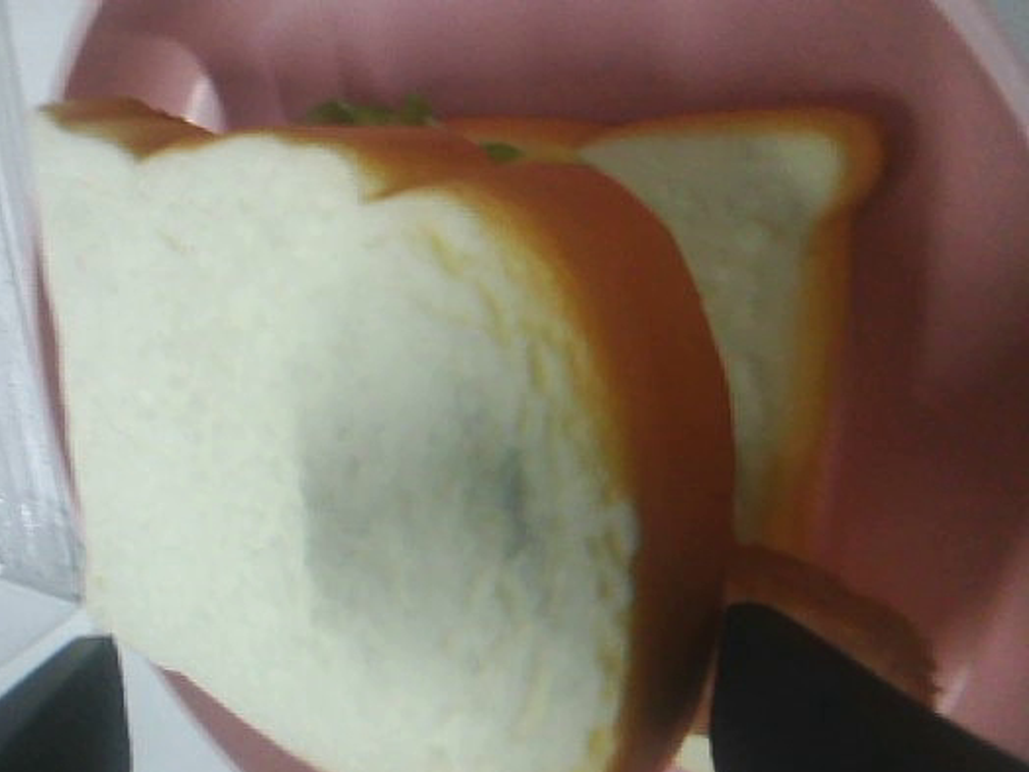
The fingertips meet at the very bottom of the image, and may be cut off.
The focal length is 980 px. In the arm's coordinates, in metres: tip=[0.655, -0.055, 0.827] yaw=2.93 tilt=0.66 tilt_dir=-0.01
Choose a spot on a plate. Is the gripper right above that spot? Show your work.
Plate: at (925, 492)
Spot straight below the gripper: (688, 496)
Offset right in the image ≈ 0.034 m
Offset up in the image ≈ 0.016 m
Image right, in the arm's axes = (cos(yaw), sin(yaw)) = (cos(2.93), sin(2.93)) = (-0.978, 0.210)
Image up, in the arm's axes = (-sin(yaw), cos(yaw)) = (-0.210, -0.978)
Move = offset right × image right + offset up × image up = 0.034 × (-0.978, 0.210) + 0.016 × (-0.210, -0.978) = (-0.037, -0.009) m
Target = tip + move = (0.655, -0.055) + (-0.037, -0.009) = (0.618, -0.064) m
Distance to move = √((-0.037)² + (-0.009)²) = 0.038 m
Lined up (within 0.02 m)? 0.038 ≥ 0.02, so no
